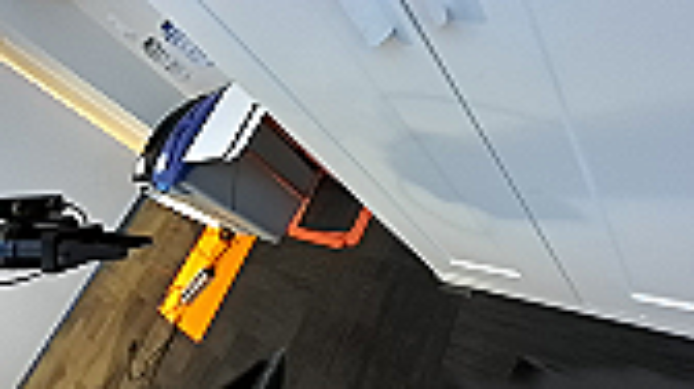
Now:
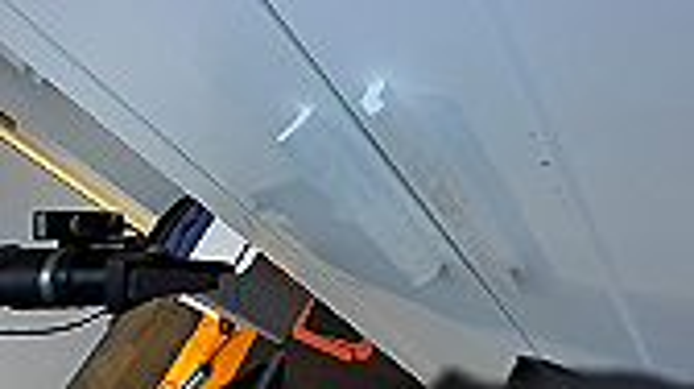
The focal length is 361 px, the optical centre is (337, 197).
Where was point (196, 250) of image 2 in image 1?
[191, 148]
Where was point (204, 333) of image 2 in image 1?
[206, 242]
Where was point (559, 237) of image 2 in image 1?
out of view
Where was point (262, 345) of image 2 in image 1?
[261, 247]
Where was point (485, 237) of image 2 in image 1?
out of view
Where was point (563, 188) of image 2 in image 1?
out of view
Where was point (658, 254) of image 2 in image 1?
out of view
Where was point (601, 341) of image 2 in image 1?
[525, 86]
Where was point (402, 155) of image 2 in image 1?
out of view
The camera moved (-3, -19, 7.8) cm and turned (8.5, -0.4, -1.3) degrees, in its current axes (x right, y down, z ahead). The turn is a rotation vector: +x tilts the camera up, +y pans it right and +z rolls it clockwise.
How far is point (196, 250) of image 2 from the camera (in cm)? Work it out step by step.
In image 1: (191, 148)
Lens distortion: small
Corrected for the turn = (191, 148) rotated by (-8.5, 0.4, 1.3) degrees = (196, 199)
Shift in y = 199 − 250 = -51 px
Pixels from centre = 199 − 197 = 2 px
Depth = (focal length × move down − pixels from centre × move ahead) ÷ shift = (361 × (-19) − 2 × 7.8) ÷ (-51) = (-6859 − 15.6) ÷ (-51) = -6874.6 ÷ (-51) = 134.8 cm
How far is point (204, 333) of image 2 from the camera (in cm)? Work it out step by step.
In image 1: (206, 242)
Lens distortion: small
Corrected for the turn = (206, 242) rotated by (-8.5, 0.4, 1.3) degrees = (203, 295)
Shift in y = 295 − 333 = -38 px
Pixels from centre = 295 − 197 = 98 px
Depth = (focal length × move down − pixels from centre × move ahead) ÷ shift = (361 × (-19) − 98 × 7.8) ÷ (-38) = (-6859 − 764.4) ÷ (-38) = -7623.4 ÷ (-38) = 200.6 cm
